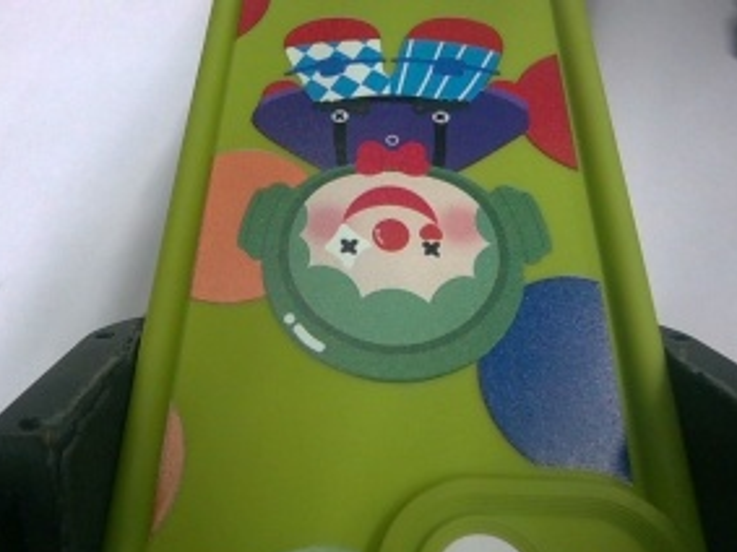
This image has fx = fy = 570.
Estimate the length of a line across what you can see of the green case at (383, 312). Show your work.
Actual size ≈ 6.7 cm
Edges: (149, 312), (652, 312)
Apparent size = 652 - 149 = 503 px
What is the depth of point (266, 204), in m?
0.084
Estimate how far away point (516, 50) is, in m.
0.097
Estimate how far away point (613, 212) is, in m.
0.080
